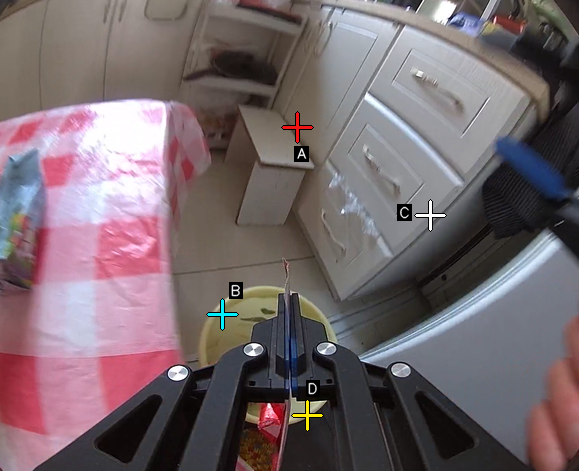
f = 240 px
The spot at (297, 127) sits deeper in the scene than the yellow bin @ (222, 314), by 0.428 m.
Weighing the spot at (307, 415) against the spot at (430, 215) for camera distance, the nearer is the spot at (307, 415).
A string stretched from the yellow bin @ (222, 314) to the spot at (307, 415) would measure 0.196 m.
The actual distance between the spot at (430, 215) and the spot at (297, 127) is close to 0.544 m.
